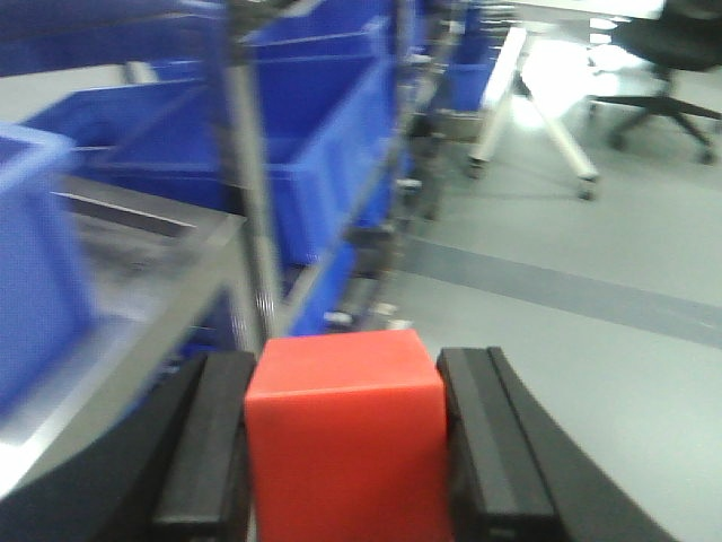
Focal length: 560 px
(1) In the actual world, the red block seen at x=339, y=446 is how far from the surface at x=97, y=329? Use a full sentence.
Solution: Measured point to point, the red block seen at x=339, y=446 and the surface at x=97, y=329 are 17.0 in apart.
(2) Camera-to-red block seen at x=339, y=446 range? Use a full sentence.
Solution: From where the picture was taken, the red block seen at x=339, y=446 is about 3.8 in away.
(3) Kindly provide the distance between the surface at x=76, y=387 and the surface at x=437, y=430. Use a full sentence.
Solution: The surface at x=76, y=387 and the surface at x=437, y=430 are 15.9 in apart.
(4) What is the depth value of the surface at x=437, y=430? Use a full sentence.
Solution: The depth of the surface at x=437, y=430 is 3.8 in.
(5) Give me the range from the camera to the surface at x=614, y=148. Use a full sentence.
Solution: In camera coordinates, the surface at x=614, y=148 has a depth of 105.1 in.
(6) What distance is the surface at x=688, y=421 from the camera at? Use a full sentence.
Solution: The z-distance from the camera to the surface at x=688, y=421 is 56.7 in.
